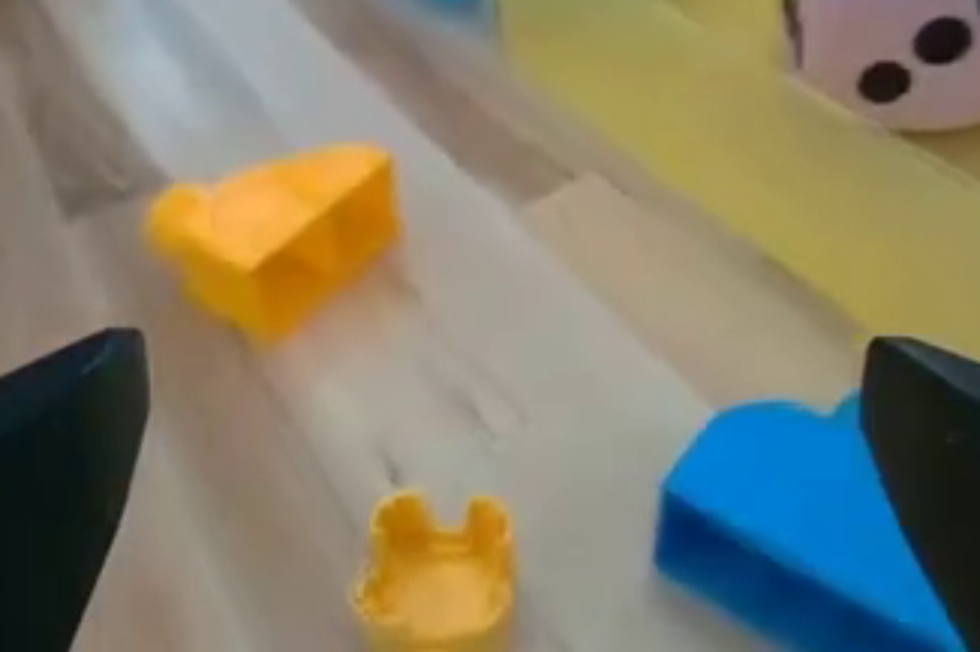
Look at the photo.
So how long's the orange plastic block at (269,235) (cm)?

around 6.8 cm

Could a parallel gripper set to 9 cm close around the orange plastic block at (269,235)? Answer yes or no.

yes

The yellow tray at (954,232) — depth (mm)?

around 229 mm

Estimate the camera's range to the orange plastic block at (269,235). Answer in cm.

around 28.3 cm

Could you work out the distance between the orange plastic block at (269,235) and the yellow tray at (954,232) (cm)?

around 17.8 cm

